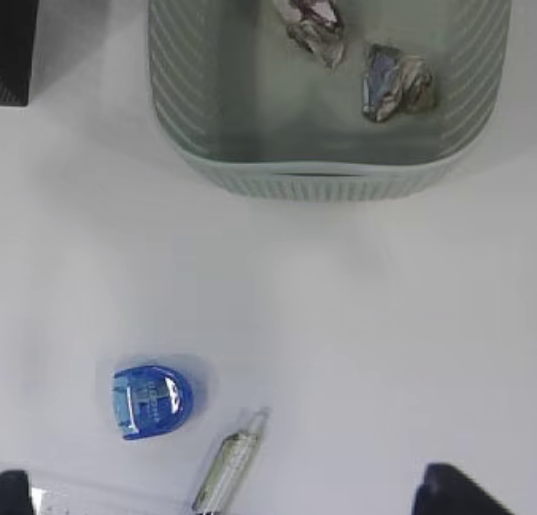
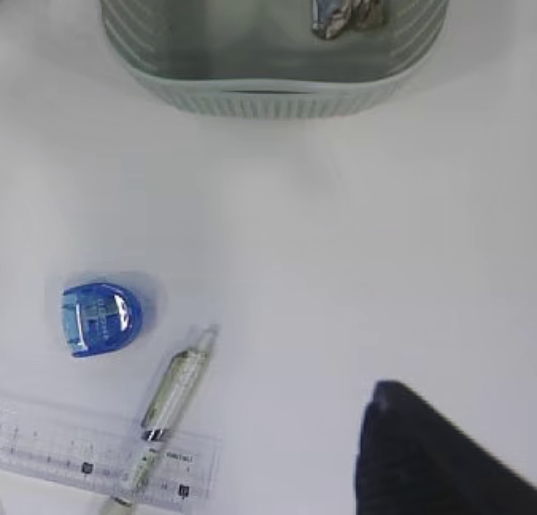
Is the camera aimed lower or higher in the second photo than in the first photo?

lower

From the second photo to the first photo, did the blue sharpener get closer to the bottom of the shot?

yes

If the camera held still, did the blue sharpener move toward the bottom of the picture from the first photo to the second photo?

no

